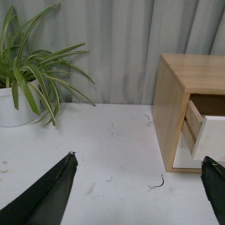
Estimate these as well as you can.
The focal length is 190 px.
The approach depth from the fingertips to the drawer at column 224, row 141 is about 5.6 inches.
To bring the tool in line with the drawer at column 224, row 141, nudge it right.
